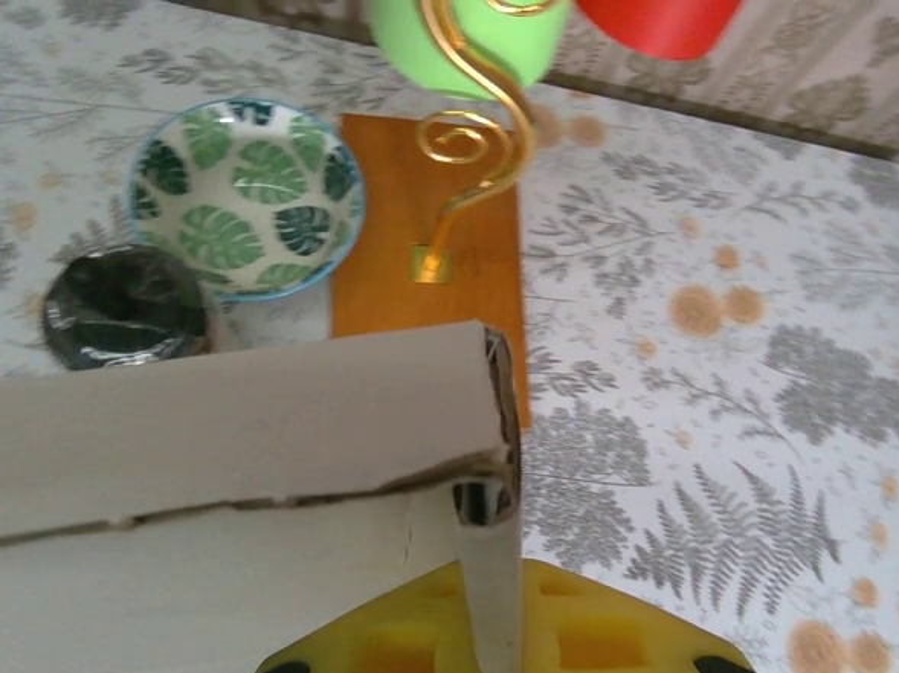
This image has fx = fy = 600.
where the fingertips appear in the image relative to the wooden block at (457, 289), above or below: below
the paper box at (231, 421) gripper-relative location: 1.2 inches left, 1.5 inches up, 0.5 inches back
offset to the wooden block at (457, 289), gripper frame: 0.8 inches left, 1.7 inches down, 11.5 inches forward
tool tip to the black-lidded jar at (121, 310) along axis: 6.2 inches
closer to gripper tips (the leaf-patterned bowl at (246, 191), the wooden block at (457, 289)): the wooden block
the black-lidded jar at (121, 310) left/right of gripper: left
